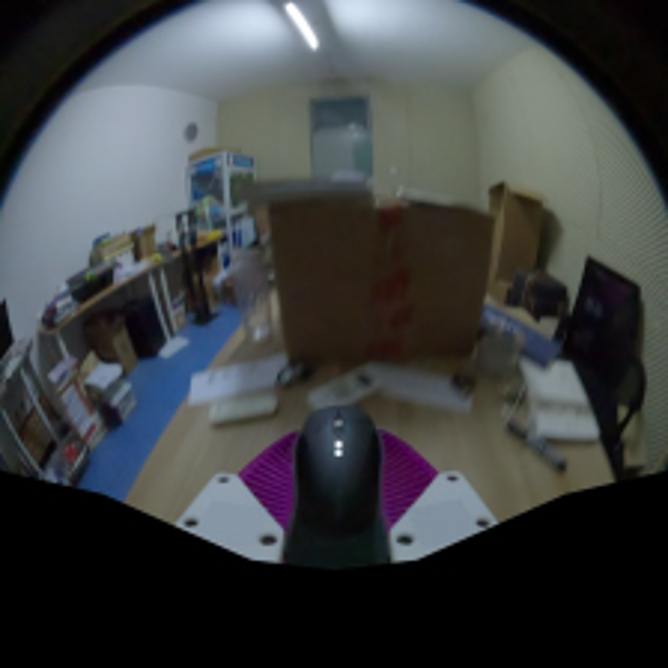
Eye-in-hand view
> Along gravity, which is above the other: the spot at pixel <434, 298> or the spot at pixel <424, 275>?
the spot at pixel <424, 275>
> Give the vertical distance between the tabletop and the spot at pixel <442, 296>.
14.0cm
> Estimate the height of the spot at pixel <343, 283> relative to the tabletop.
16.9cm
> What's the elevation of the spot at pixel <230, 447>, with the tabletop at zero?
0.0cm
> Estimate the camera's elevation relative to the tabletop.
31.3cm
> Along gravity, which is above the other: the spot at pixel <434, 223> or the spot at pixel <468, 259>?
the spot at pixel <434, 223>
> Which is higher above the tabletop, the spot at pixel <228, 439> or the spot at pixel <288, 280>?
the spot at pixel <288, 280>
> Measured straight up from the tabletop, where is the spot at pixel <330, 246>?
23.2cm
